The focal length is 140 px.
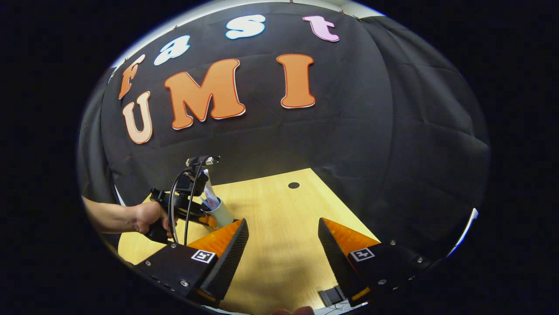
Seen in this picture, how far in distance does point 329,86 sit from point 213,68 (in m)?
0.533

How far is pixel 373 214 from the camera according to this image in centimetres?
70.6

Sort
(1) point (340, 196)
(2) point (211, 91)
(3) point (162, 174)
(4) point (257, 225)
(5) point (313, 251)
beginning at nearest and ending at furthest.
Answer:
(5) point (313, 251), (4) point (257, 225), (2) point (211, 91), (3) point (162, 174), (1) point (340, 196)

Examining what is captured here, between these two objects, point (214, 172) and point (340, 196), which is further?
point (340, 196)

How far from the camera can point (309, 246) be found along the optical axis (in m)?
0.318

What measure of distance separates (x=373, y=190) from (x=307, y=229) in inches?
21.40

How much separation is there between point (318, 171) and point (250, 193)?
0.399 meters

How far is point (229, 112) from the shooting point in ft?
1.753

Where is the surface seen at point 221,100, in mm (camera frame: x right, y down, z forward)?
(-247, -293, 500)

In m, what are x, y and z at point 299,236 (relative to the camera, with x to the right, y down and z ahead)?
(0.056, 0.249, 0.362)

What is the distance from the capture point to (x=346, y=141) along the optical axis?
70.6 cm

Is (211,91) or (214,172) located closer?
(211,91)

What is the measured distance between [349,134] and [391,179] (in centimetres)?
36.8

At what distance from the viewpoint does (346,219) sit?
0.392m

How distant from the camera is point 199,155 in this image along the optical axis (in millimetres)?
593

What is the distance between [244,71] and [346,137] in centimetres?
62.5

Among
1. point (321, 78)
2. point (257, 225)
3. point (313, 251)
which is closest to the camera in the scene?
point (313, 251)

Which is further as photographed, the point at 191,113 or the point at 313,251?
the point at 191,113

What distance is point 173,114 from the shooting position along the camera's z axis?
18.43 inches

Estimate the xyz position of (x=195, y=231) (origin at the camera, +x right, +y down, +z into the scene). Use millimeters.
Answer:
(-302, 281, 375)

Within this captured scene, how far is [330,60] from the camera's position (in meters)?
0.475

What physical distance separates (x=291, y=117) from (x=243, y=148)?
273 mm

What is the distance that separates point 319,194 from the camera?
541 millimetres
